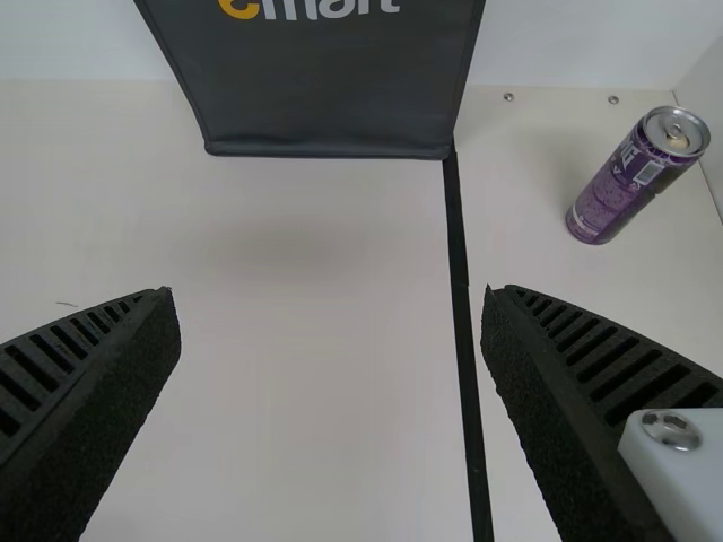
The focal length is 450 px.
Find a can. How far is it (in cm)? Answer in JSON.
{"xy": [616, 195], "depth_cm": 42.1}
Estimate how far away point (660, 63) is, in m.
0.566
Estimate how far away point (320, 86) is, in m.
0.453
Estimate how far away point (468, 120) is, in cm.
57.1
